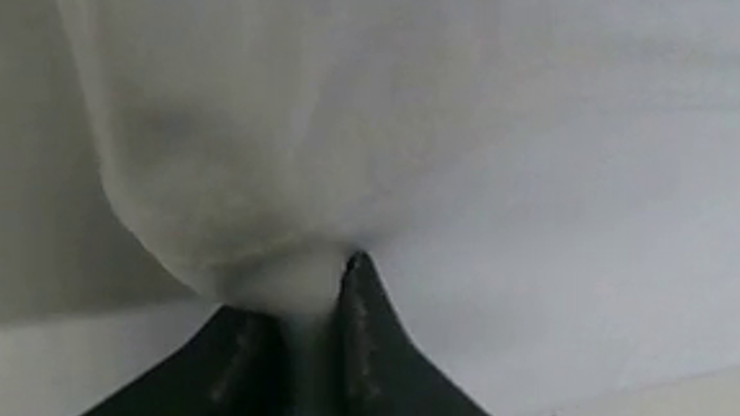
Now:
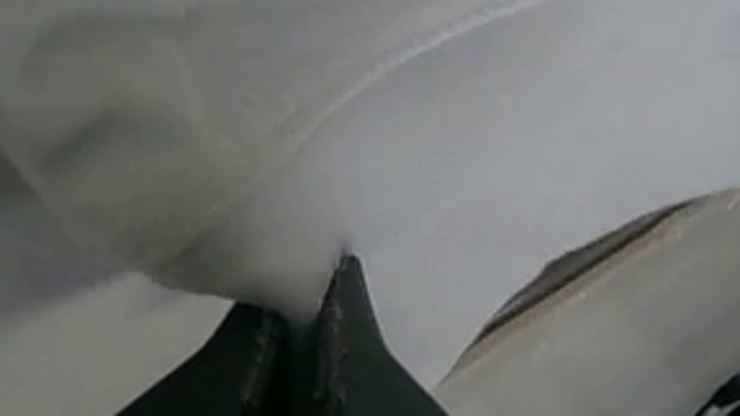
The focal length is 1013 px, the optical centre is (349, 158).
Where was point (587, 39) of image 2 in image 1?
out of view
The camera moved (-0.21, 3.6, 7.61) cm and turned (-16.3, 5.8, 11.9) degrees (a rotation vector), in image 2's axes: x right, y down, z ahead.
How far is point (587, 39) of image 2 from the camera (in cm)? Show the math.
Same point in image 1: out of view, so can't triangulate
Depth ≈ 17.9 cm
